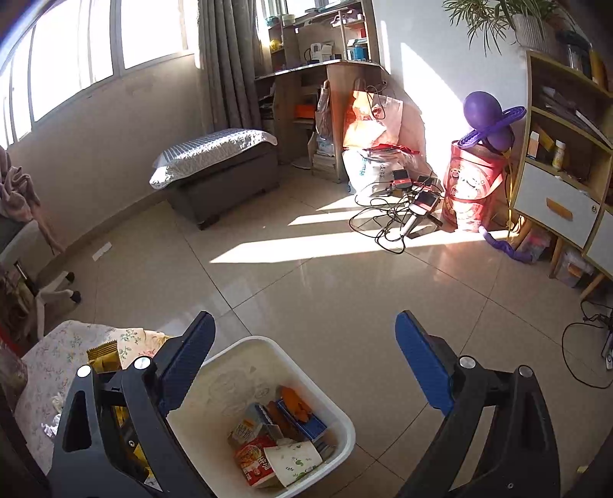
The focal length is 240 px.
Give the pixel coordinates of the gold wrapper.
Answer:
(102, 358)

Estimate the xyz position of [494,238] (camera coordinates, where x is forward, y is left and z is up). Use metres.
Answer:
(0.776, -0.804, 0.050)

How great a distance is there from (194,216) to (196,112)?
3.192 ft

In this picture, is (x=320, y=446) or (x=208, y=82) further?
(x=208, y=82)

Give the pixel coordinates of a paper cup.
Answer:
(295, 462)

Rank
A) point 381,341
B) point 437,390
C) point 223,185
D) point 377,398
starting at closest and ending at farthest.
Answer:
1. point 437,390
2. point 377,398
3. point 381,341
4. point 223,185

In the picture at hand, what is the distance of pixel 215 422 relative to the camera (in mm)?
333

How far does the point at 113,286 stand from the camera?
0.831m

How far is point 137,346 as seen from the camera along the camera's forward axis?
0.329 meters

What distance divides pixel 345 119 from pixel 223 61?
95.5cm

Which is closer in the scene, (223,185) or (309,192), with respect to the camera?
(223,185)

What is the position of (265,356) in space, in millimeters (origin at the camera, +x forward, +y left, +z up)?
(328, 62, -158)

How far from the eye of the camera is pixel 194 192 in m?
0.968

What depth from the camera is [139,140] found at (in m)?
1.227

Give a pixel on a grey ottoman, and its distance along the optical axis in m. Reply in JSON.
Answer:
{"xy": [218, 169], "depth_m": 1.015}

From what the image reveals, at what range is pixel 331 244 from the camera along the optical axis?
2.896ft

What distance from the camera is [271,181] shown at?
1.280m

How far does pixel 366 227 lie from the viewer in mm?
945

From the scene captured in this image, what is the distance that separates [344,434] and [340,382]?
0.981ft

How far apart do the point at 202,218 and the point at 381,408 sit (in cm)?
105.4
